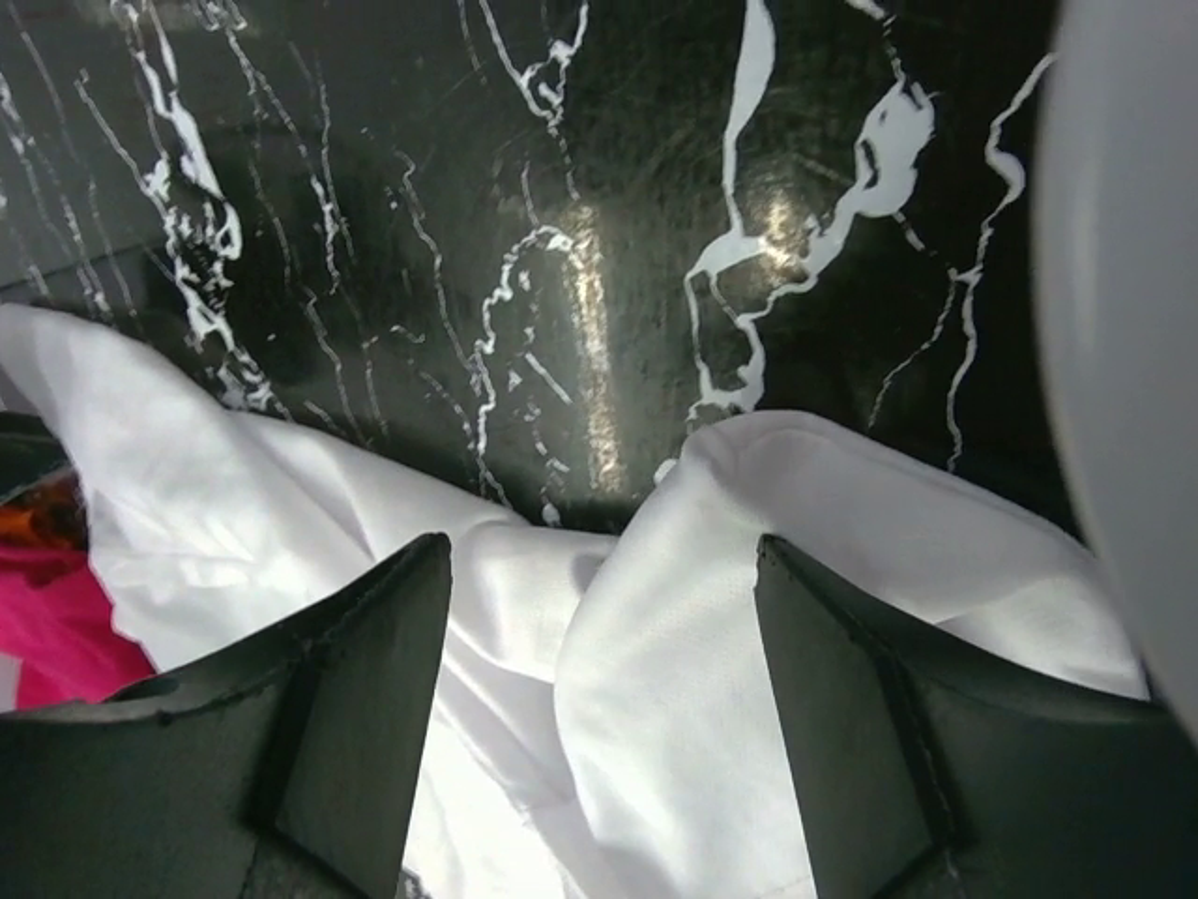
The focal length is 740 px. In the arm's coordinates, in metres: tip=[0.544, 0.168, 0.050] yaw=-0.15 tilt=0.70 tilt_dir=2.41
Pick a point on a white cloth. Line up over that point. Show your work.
White cloth: at (605, 759)
Where the gripper would land: (651, 507)
Error right in the image ≈ -0.007 m
Error up in the image ≈ -0.081 m
Image right, in the arm's axes = (cos(yaw), sin(yaw)) = (cos(-0.15), sin(-0.15)) = (0.989, -0.149)
Image up, in the arm's axes = (-sin(yaw), cos(yaw)) = (0.149, 0.989)
Move = error right × image right + error up × image up = -0.007 × (0.989, -0.149) + (-0.081) × (0.149, 0.989) = (-0.019, -0.079) m
Goal = tip + move = (0.544, 0.168) + (-0.019, -0.079) = (0.525, 0.089) m
Length of the move = √((-0.019)² + (-0.079)²) = 0.081 m
Lined up to begin with (within 0.02 m)? 0.081 ≥ 0.02, so no
